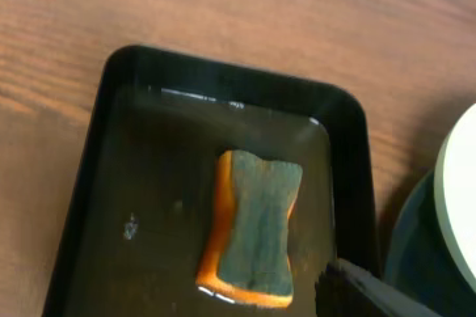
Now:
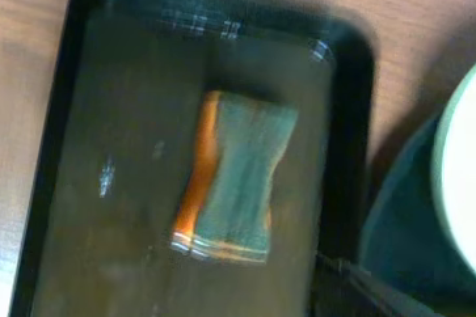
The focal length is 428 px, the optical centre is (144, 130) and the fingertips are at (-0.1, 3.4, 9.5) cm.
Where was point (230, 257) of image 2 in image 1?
[255, 302]
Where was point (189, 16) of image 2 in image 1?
[201, 92]
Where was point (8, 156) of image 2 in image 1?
[39, 209]
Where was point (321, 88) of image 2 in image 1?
[321, 153]
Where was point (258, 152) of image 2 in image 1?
[272, 201]
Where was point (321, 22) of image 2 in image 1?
[315, 92]
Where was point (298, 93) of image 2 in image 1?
[300, 157]
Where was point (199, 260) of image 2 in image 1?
[225, 304]
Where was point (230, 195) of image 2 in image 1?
[250, 241]
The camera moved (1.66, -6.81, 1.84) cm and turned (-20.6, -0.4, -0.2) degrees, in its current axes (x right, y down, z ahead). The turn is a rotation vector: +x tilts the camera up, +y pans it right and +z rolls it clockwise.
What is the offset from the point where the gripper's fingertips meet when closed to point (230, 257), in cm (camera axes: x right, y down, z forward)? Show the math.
In image 1: (255, 302)
Lens distortion: small
Without the rotation = (255, 302) rotated by (20.6, 0.4, 0.2) degrees = (250, 140)
Parallax in y = 140 − 257 = -117 px
Pixels from centre = 140 − 130 = 10 px
Depth = (focal length × move down − pixels from centre × move ahead) ÷ parallax = (428 × (-6.81) − 10 × 1.84) ÷ (-117) = (-2914.68 − 18.4) ÷ (-117) = -2933.08 ÷ (-117) = 25.1 cm
Right of the camera = (x − centre x) × depth ÷ focal length = (230 − 144) × 25.1 ÷ 428 = 5.0 cm
Down from the camera = (y − centre y) × depth ÷ focal length = (257 − 130) × 25.1 ÷ 428 = 7.4 cm
From the fingertips = (right, down, depth) − fingertips = (5.0, 7.4, 25.1) − (-0.1, 3.4, 9.5) = (5.1, 4.0, 15.6) cm
Between the fingers? no
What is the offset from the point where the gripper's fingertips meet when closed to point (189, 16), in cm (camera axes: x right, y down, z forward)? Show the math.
In image 1: (201, 92)
Lens distortion: small
Without the rotation = (201, 92) rotated by (20.6, 0.4, 0.2) degrees = (211, -76)
Parallax in y = -76 − 16 = -92 px
Pixels from centre = -76 − 130 = -206 px
Depth = (focal length × move down − pixels from centre × move ahead) ÷ parallax = (428 × (-6.81) − (-206) × 1.84) ÷ (-92) = (-2914.68 − (-379.04)) ÷ (-92) = -2535.64 ÷ (-92) = 27.6 cm
Right of the camera = (x − centre x) × depth ÷ focal length = (189 − 144) × 27.6 ÷ 428 = 2.9 cm
Down from the camera = (y − centre y) × depth ÷ focal length = (16 − 130) × 27.6 ÷ 428 = -7.4 cm
From the fingertips = (right, down, depth) − fingertips = (2.9, -7.4, 27.6) − (-0.1, 3.4, 9.5) = (3.0, -10.8, 18.1) cm
Between the fingers? no
